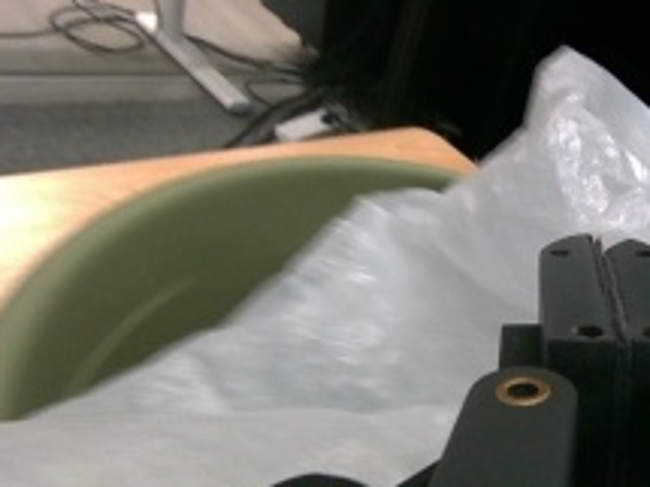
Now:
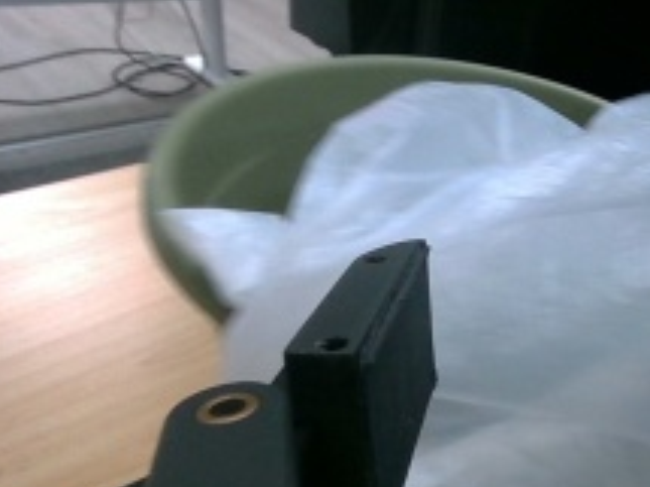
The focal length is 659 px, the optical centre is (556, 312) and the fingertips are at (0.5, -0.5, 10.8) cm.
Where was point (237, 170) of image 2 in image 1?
[157, 301]
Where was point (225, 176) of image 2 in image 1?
[134, 313]
